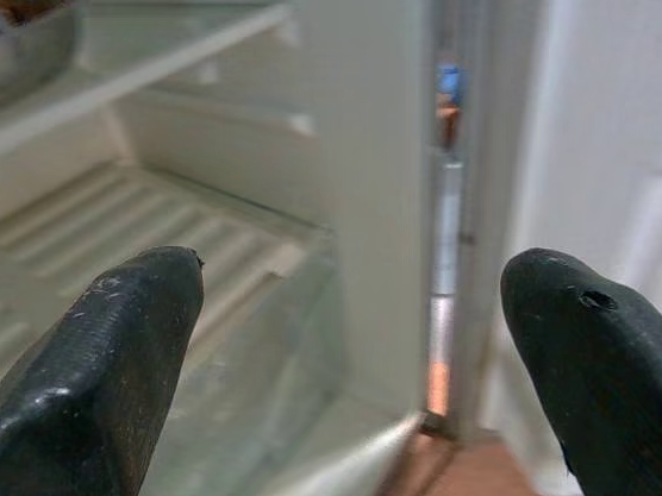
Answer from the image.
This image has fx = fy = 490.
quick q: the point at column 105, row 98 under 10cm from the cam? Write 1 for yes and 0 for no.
0
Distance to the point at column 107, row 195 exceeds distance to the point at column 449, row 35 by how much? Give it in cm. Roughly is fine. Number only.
18
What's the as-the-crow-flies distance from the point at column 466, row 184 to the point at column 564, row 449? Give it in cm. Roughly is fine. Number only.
24
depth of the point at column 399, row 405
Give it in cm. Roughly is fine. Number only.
50
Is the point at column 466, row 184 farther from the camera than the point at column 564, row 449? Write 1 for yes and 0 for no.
1
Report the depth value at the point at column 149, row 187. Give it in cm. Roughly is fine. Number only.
43
